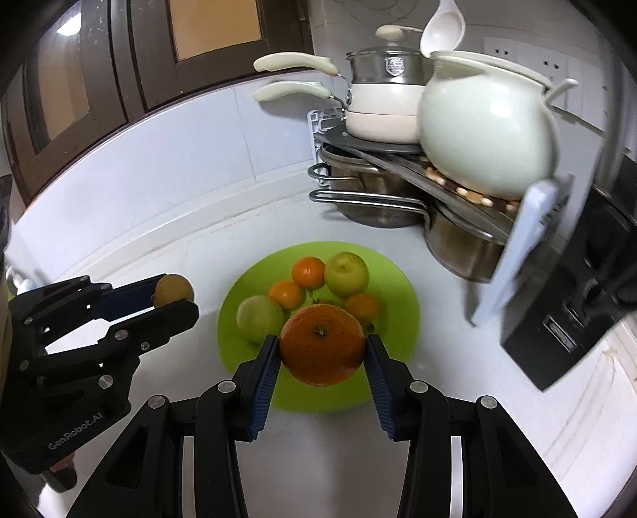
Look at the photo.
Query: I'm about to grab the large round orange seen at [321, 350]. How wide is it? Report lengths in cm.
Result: Probably around 3.9 centimetres.
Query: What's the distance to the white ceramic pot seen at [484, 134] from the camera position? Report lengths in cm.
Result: Depth: 13.6 centimetres.
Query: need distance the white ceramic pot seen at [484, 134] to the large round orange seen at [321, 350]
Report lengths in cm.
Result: They're about 19.0 centimetres apart.
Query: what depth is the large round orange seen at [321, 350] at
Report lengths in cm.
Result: 10.1 centimetres from the camera.
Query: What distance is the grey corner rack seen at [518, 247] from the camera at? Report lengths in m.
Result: The depth is 0.141 metres.
